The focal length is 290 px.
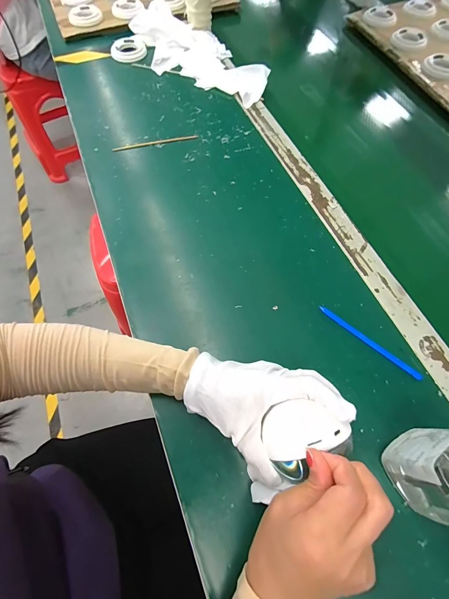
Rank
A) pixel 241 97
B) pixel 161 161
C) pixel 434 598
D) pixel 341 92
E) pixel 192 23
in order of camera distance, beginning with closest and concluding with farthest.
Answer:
pixel 434 598 → pixel 161 161 → pixel 241 97 → pixel 192 23 → pixel 341 92

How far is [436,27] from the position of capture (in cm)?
68.3

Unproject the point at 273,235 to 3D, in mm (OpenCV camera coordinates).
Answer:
(71, -92, 421)

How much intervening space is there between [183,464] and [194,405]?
7.9 cm

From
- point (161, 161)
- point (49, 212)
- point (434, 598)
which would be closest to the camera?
point (434, 598)

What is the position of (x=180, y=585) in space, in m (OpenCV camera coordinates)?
(-0.054, 0.351, 0.358)

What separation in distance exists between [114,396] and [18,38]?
1338mm

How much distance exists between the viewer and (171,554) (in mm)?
384

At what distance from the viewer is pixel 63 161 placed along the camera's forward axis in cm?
146.8

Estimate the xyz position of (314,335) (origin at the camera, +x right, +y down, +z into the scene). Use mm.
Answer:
(109, 44, 353)

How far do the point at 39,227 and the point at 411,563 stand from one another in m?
1.697

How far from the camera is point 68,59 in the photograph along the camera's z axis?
2.073 feet

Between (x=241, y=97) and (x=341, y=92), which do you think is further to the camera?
(x=341, y=92)

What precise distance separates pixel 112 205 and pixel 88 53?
0.470 m

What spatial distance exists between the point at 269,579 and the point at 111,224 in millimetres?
422

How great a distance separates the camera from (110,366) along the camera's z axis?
28.7cm

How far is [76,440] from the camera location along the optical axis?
1.571ft

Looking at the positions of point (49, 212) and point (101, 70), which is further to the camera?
point (49, 212)

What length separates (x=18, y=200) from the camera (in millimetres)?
1497

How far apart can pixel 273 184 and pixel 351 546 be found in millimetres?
439

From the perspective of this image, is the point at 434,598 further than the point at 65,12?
No

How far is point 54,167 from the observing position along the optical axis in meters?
1.475

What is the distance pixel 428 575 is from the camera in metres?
0.259
